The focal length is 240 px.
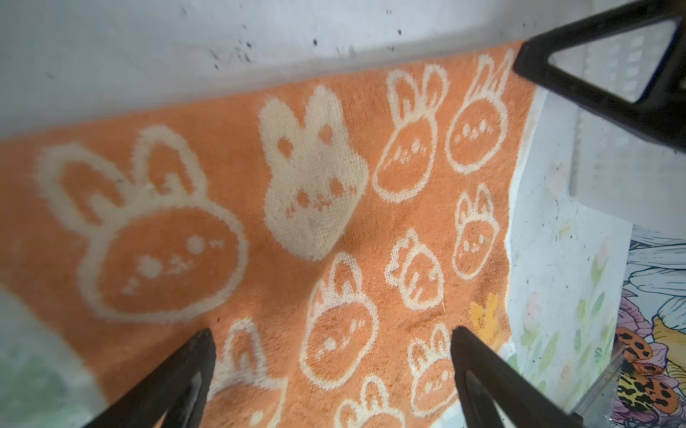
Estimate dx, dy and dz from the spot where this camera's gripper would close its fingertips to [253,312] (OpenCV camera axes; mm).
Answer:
(-35, -6, 14)

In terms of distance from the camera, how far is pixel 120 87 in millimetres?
81

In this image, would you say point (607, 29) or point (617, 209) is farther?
point (617, 209)

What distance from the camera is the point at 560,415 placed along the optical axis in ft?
0.188

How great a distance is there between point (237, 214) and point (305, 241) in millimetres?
33

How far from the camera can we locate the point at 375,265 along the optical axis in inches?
5.31

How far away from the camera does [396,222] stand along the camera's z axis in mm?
136

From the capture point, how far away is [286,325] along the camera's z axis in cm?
11.4

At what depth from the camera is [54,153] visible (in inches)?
2.90

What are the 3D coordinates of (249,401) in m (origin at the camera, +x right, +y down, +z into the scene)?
(-0.038, 0.083, 0.110)

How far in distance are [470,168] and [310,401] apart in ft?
0.521

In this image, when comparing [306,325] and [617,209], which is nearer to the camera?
[306,325]

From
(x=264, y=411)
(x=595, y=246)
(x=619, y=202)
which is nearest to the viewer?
(x=264, y=411)

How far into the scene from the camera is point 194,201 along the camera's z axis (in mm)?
93

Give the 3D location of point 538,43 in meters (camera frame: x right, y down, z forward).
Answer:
(0.109, -0.081, 0.129)

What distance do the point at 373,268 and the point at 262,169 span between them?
0.078 metres

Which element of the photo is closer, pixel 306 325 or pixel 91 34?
pixel 91 34

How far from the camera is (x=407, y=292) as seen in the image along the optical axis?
0.491 ft

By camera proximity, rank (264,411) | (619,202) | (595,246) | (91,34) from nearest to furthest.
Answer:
(91,34)
(264,411)
(619,202)
(595,246)

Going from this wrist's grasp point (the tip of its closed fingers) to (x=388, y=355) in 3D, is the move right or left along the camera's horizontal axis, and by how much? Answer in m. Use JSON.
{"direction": "right", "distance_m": 0.035}

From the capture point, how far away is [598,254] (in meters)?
0.321

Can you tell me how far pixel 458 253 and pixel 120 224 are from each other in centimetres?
18.2

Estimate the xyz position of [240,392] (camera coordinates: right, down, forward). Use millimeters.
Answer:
(-42, 78, 108)

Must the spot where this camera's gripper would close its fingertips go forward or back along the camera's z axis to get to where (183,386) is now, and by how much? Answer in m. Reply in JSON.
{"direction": "back", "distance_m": 0.018}

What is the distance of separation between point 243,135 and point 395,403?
182 millimetres

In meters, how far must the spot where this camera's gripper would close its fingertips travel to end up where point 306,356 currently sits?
0.038

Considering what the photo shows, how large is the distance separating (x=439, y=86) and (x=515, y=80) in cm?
6.8
